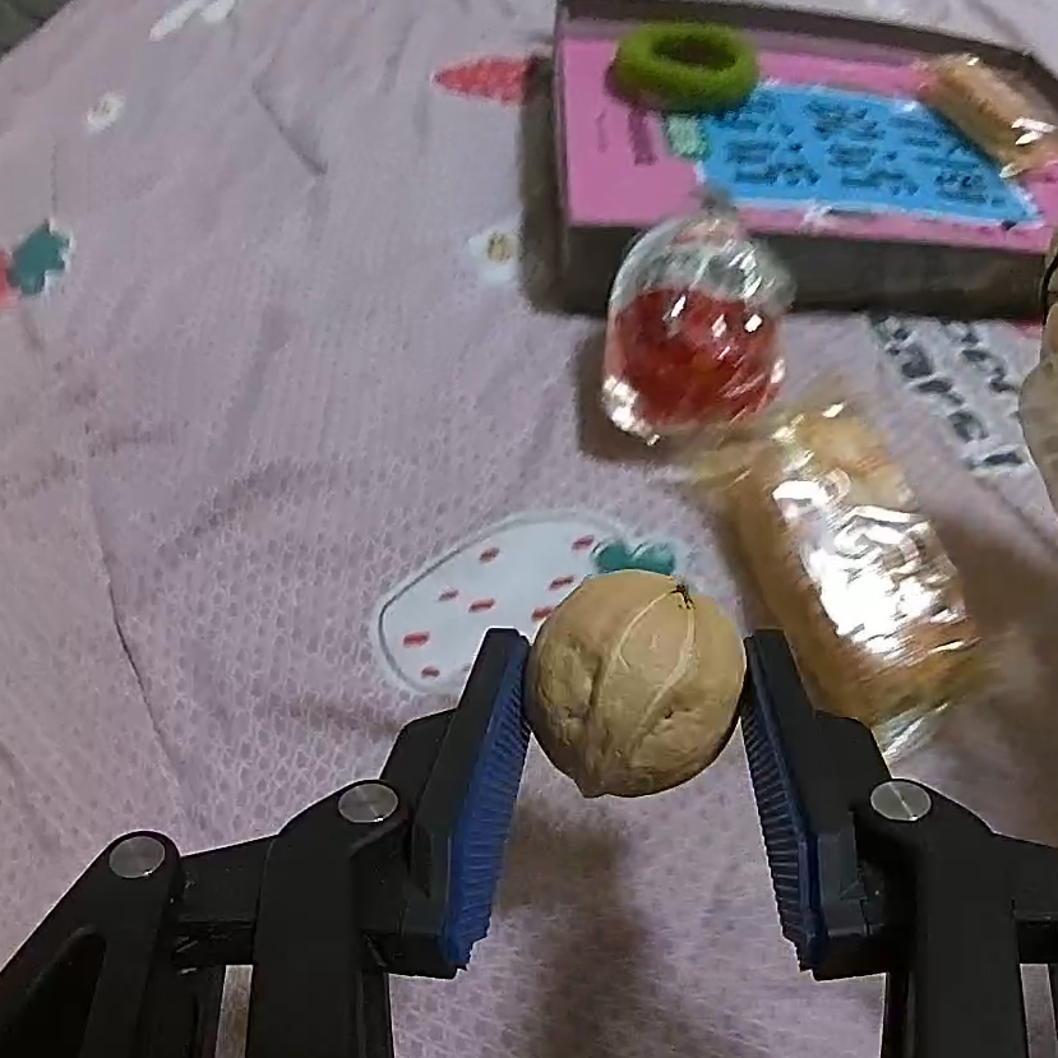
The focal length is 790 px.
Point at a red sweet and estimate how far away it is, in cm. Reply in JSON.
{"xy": [701, 360], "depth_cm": 21.2}
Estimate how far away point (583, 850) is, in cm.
15.2
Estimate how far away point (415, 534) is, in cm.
19.9
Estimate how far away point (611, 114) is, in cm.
35.7
